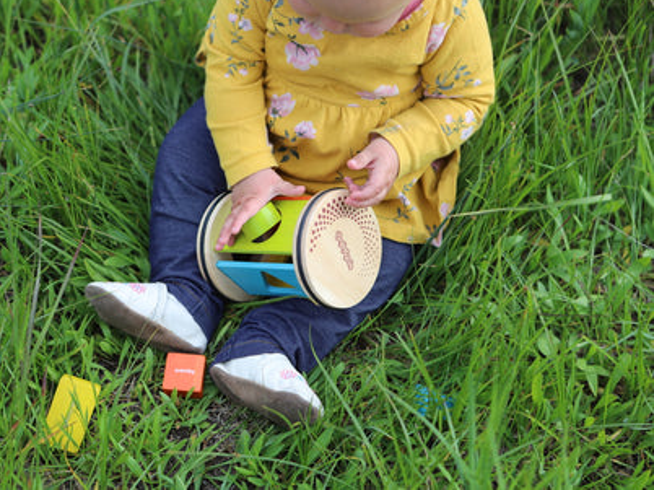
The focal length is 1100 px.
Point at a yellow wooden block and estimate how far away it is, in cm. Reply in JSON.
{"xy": [70, 412], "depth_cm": 103.9}
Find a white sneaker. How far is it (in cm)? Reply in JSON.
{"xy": [147, 315], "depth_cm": 107.1}
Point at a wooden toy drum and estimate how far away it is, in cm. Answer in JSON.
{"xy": [295, 251], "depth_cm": 101.1}
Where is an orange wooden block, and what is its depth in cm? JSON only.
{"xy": [184, 375], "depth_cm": 107.4}
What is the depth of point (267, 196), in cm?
107.4
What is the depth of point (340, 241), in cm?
105.0
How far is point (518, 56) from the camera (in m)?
1.241
